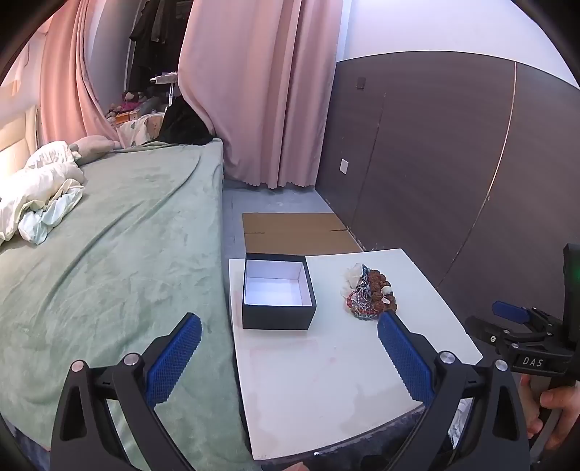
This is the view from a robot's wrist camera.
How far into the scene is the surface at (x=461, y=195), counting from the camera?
25.1 in

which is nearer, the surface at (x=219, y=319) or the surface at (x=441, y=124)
the surface at (x=219, y=319)

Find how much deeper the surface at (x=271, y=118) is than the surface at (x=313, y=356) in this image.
44.8 in

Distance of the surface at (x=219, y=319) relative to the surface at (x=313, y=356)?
6.3 in

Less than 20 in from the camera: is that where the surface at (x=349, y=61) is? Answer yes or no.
no

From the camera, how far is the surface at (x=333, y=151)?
62.1 in

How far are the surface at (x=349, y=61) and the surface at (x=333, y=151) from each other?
29.9 in

